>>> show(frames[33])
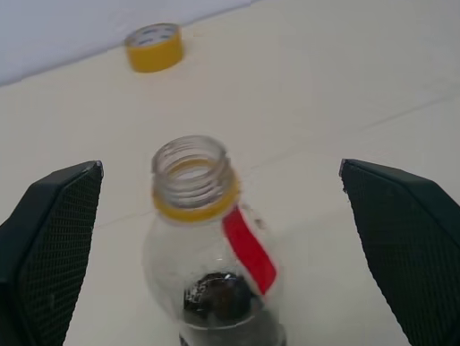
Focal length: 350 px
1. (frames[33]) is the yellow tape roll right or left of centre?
Left
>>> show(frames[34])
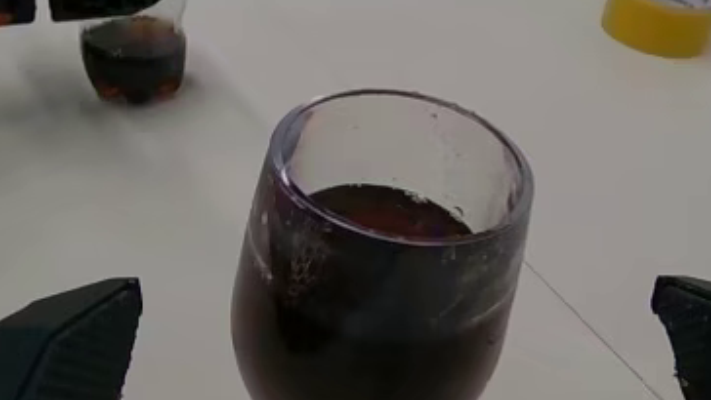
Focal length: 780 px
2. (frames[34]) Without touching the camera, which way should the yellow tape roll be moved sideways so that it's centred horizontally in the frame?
Left
